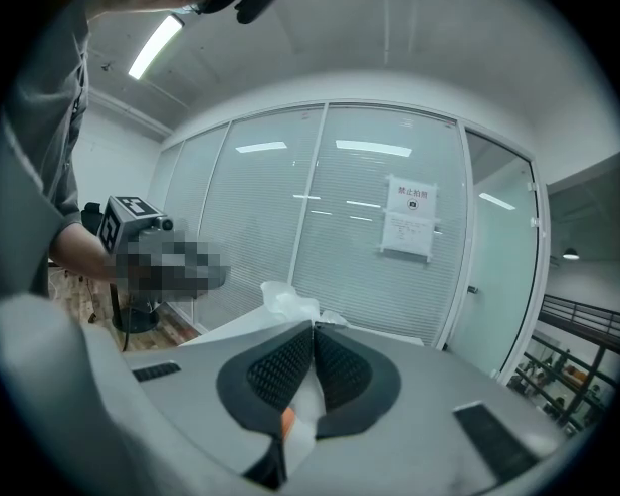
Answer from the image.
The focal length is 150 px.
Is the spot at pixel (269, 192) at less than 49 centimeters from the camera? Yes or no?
No

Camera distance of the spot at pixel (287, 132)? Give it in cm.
Approximately 107 centimeters.

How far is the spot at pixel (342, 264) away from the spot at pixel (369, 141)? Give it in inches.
The distance is about 35 inches.

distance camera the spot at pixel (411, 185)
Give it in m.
Estimated at 0.81 meters.

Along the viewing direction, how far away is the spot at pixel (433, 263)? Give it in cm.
The camera is 77 centimeters from the spot at pixel (433, 263).

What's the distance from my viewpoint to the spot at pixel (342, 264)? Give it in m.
The depth is 0.94 meters.

